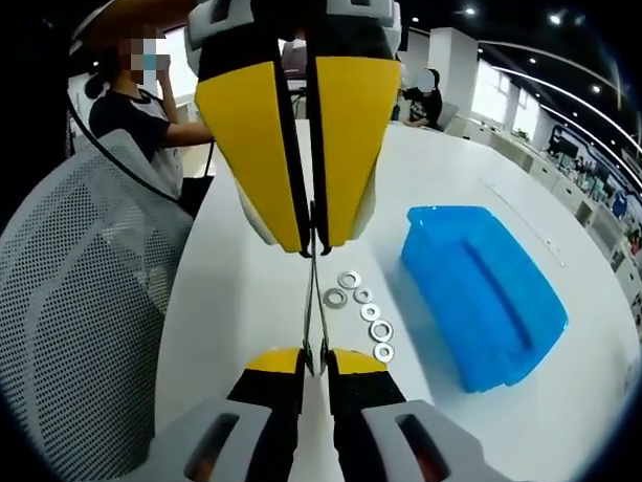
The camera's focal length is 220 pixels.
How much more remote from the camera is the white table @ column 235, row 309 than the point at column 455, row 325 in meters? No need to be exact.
0.03 m
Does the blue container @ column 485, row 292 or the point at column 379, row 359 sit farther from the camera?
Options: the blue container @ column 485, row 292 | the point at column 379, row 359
the blue container @ column 485, row 292
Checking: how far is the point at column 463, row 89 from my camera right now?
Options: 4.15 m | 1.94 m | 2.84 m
2.84 m
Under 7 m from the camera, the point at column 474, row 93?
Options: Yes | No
Yes
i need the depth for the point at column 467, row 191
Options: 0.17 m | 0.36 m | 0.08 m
0.36 m
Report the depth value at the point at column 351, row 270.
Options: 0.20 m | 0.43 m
0.20 m
